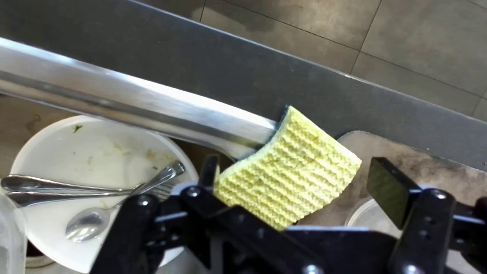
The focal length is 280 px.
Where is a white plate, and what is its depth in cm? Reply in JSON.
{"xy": [76, 164], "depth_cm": 32.6}
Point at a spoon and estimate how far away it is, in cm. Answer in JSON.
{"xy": [89, 224], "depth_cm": 34.0}
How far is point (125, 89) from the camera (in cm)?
19.1
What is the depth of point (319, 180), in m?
0.208
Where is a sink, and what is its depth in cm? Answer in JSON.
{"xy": [152, 104], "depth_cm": 19.6}
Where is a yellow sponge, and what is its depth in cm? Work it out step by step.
Location: (287, 171)
Edges: (260, 149), (319, 209)
Size in the image = √((319 - 260)² + (209 - 149)²) = 84 px
Actual size ≈ 6.5 cm
Depth = focal length · actual size / size in the image = 280 · 6.5 / 84 = 21.7 cm
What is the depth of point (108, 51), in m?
0.186
